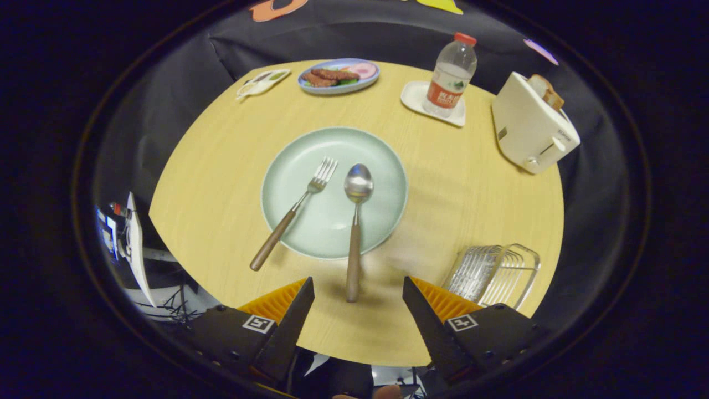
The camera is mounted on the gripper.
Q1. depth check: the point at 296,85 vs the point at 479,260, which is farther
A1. The point at 296,85.

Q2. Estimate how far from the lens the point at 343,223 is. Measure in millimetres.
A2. 228 millimeters.

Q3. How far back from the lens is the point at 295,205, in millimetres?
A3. 220 millimeters.

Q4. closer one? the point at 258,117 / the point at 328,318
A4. The point at 328,318.

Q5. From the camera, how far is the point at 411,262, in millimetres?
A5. 211 millimeters.

